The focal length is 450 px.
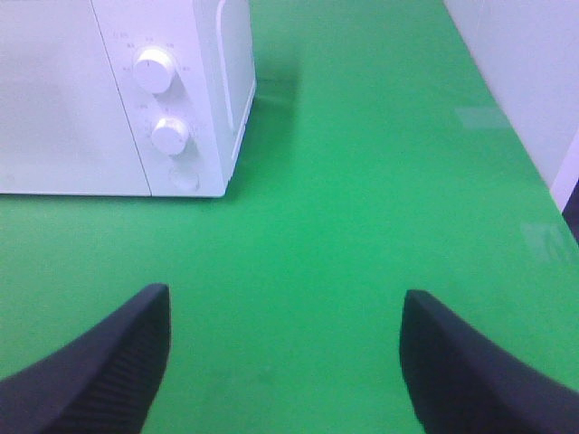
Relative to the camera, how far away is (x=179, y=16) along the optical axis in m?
0.41

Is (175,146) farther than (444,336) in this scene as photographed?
Yes

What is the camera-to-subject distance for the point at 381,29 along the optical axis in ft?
2.99

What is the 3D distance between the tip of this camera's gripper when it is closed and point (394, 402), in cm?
29.5

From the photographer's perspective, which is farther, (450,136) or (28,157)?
(450,136)

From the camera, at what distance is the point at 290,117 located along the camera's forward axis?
0.69 metres

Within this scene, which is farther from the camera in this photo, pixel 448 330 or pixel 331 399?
pixel 331 399

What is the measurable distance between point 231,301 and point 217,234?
95 millimetres

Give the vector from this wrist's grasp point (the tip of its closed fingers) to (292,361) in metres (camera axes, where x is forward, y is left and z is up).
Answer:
(0.279, -0.002, -0.110)

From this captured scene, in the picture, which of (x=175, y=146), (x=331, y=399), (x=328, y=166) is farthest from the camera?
(x=328, y=166)

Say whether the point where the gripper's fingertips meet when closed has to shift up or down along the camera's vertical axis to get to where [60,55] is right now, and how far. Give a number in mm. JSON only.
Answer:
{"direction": "up", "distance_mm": 171}

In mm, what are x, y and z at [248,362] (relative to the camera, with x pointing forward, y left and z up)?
(401, 37, -143)

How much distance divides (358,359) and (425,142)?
1.137 feet

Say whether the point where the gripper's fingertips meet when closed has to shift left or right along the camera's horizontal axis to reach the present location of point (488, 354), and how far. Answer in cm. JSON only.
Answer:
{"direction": "right", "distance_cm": 3.9}

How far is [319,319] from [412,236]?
150 mm

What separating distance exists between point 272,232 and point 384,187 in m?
0.16

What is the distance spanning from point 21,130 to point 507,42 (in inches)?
25.96

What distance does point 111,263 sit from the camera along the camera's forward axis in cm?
49.2

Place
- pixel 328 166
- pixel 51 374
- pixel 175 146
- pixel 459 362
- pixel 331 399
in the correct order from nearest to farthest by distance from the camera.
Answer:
pixel 51 374 < pixel 459 362 < pixel 331 399 < pixel 175 146 < pixel 328 166

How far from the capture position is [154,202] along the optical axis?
1.852 feet

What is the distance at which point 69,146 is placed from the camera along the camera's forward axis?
51.5 cm

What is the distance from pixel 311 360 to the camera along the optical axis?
15.74 inches

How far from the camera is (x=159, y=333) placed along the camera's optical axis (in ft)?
0.34

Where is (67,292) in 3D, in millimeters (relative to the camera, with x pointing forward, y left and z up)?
(466, 227, -94)

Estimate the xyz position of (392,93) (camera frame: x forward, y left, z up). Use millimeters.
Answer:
(733, -164, 173)

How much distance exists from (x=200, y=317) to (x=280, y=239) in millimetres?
126

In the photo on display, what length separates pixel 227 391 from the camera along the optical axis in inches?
15.05
